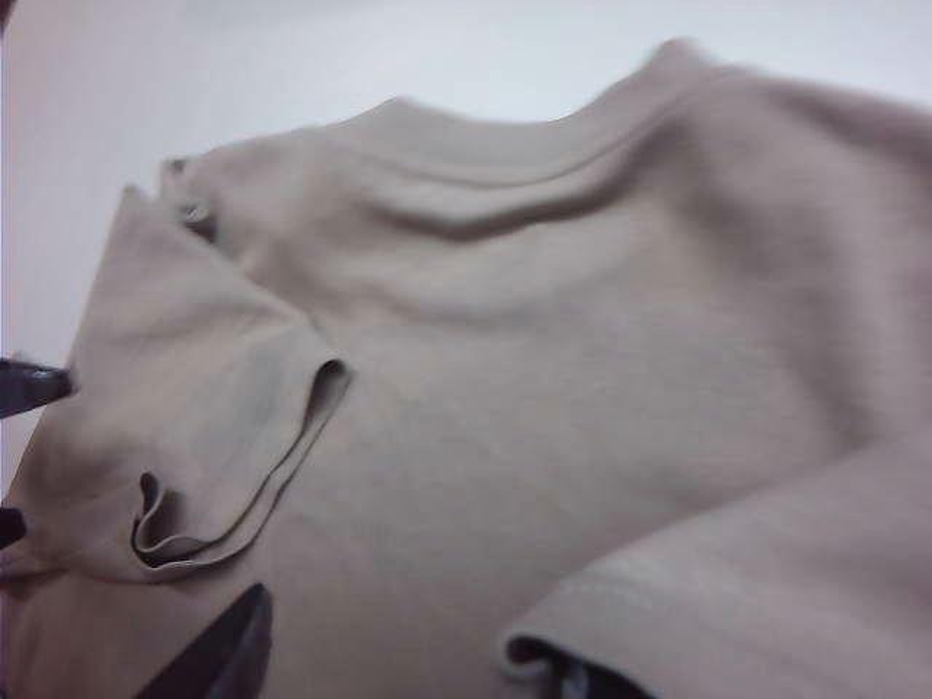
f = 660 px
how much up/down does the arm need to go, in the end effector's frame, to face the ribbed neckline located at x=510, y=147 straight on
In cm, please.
up: 1.4 centimetres

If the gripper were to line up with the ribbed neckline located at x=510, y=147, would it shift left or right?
right

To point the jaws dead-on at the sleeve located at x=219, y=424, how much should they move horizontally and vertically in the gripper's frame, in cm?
left: 11.0 centimetres / down: 10.5 centimetres

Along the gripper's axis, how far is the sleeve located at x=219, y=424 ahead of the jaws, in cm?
17.3 centimetres

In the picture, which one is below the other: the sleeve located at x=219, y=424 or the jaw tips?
the jaw tips

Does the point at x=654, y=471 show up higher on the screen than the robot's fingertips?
yes

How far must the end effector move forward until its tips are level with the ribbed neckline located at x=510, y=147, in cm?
19.4 centimetres

